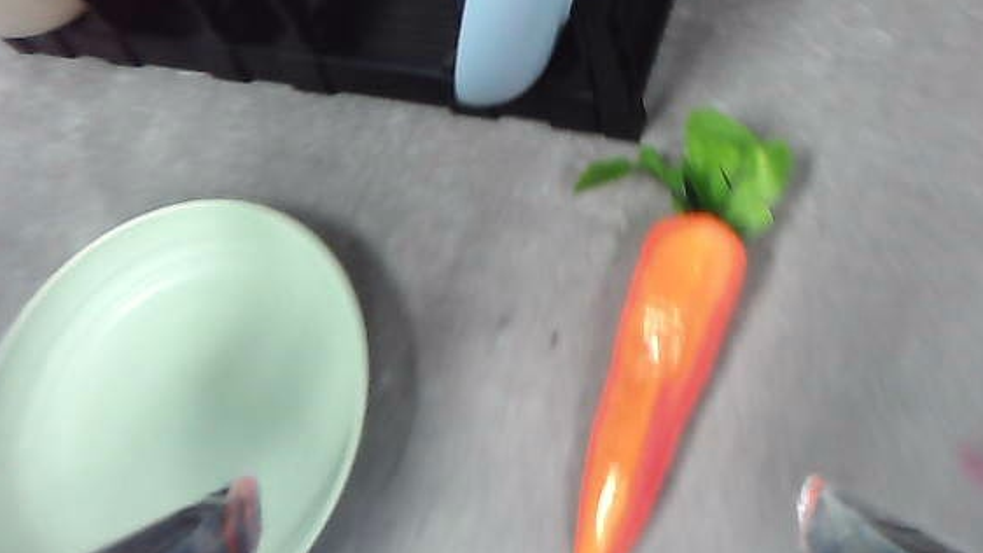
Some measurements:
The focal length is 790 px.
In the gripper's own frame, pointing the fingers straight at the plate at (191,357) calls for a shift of 0.162 metres to the left and 0.067 metres down.
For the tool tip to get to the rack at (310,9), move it 0.108 metres to the left, 0.086 metres up and 0.298 metres forward.
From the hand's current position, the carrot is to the right.
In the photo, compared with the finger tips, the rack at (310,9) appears higher.
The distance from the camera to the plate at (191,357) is 0.374 metres.
